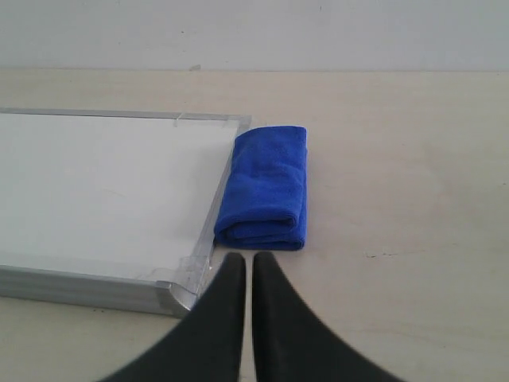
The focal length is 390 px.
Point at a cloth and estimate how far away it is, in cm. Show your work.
Position in the image: (267, 187)
Edge pixels: (226, 187), (306, 188)
Size in pixels = sqrt((306 - 226)^2 + (188 - 187)^2) = 80 px
Physical size ≈ 8.0 cm
Depth = focal length * physical size / size in pixels = 390 * 8.0 / 80 = 39.0 cm
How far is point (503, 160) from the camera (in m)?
0.436
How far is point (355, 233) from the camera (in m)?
0.361
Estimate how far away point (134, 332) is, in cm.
29.7
